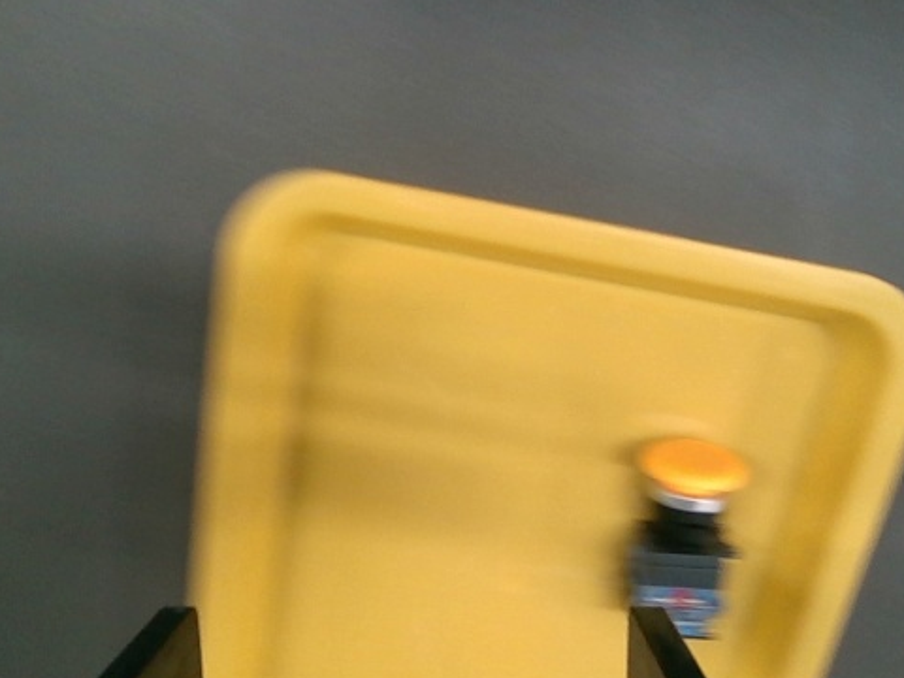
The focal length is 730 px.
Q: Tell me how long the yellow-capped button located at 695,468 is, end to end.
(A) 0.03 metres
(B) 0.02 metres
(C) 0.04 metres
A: C
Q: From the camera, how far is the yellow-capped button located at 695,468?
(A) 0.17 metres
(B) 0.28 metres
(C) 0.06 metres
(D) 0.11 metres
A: B
